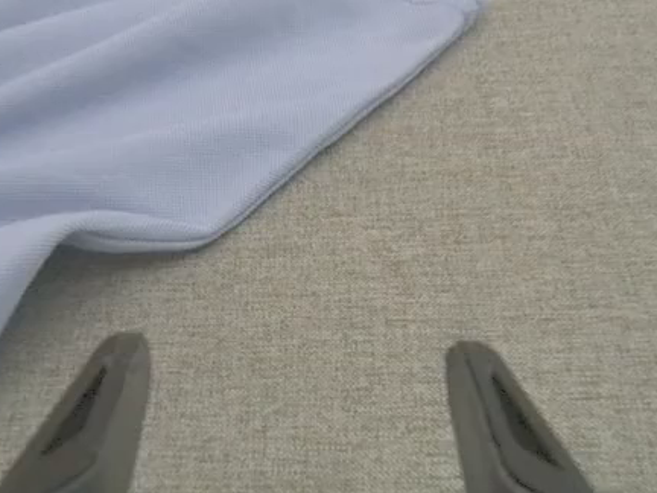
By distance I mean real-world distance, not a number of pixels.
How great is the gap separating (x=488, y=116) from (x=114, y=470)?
0.173 m

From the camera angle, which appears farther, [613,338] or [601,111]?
[601,111]

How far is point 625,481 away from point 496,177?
8.9cm

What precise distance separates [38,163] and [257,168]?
6.1 cm

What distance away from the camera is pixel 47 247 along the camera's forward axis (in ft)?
0.587

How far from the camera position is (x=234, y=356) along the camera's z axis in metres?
0.176

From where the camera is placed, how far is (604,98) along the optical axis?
231 mm

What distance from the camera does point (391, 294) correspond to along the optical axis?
18.7 cm

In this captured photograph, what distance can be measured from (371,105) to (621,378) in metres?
0.105

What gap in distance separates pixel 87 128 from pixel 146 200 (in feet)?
0.127

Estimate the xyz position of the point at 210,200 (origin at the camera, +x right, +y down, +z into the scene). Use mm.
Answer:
(-33, -13, 206)

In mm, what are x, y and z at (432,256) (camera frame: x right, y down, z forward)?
(26, 3, 194)

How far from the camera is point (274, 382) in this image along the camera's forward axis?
6.73 inches

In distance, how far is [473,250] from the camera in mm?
195

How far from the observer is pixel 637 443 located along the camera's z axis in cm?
16.0

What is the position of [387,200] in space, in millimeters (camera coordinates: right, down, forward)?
(16, -12, 207)

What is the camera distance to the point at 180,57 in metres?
0.237

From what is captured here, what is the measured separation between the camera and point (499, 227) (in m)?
0.199

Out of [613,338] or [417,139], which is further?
[417,139]

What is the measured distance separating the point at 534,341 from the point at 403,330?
3.0 cm
